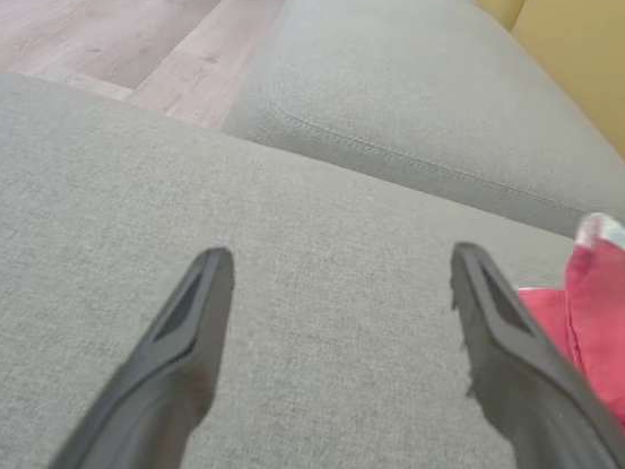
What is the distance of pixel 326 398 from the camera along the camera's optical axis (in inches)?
9.22

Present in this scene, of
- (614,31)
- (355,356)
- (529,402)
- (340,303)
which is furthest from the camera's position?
(614,31)

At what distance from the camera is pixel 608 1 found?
1032 millimetres

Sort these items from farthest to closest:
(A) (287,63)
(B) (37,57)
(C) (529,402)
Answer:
(B) (37,57) > (A) (287,63) > (C) (529,402)

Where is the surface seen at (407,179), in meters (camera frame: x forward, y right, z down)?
(0.587, 0.102, -0.060)

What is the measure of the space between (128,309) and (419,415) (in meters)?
0.135

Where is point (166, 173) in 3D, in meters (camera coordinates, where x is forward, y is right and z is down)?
(0.345, -0.090, -0.038)

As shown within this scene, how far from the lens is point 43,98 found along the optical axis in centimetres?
39.4

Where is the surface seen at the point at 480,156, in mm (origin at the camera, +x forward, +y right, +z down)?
(606, 188, -87)

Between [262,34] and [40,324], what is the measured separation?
1734 millimetres

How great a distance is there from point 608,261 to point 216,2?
6.326 feet

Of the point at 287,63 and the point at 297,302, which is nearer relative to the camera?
the point at 297,302

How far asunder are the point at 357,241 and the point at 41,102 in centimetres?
24.3

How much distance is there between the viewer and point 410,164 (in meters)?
0.583

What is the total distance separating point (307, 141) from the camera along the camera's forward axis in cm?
57.4

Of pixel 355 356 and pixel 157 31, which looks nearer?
pixel 355 356

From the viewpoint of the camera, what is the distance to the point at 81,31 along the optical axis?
54.87 inches

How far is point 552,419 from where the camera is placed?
6.8cm

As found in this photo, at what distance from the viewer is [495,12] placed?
161.2 cm

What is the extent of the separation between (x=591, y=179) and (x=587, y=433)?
658mm

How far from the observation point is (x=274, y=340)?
0.252 m

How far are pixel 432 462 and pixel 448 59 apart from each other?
694 mm

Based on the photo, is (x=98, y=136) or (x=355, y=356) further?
(x=98, y=136)
